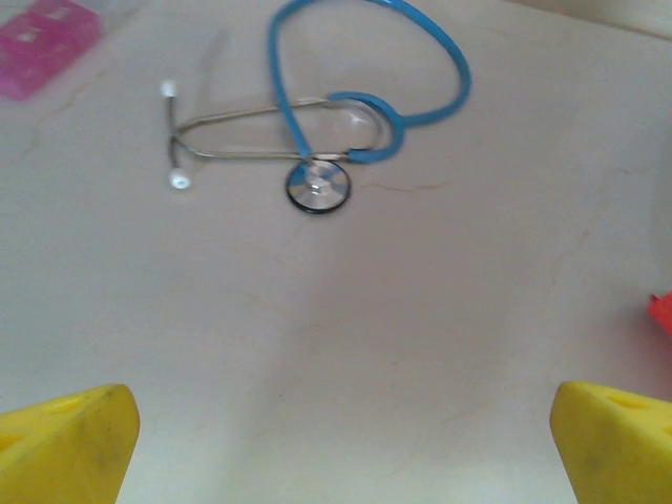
From the camera's viewpoint, the closer of the point at column 534, row 395 and the point at column 263, row 440 is the point at column 263, row 440.
Along the camera's viewing axis, the blue stethoscope at column 318, row 185 is 29 centimetres out.
The point at column 502, row 130 is at a depth of 37 centimetres.
The z-distance from the camera to the point at column 223, row 64 is 33 centimetres.
The depth of the point at column 618, row 229 is 34 centimetres.
Relative to the camera, the point at column 340, row 444 sits at a depth of 23 centimetres.
The 3D distance between the blue stethoscope at column 318, row 185 and the point at column 534, row 395 comes to 20 centimetres.
In the real scene, the point at column 133, row 187 and the point at column 618, row 229 are separated by 38 centimetres, point to point.
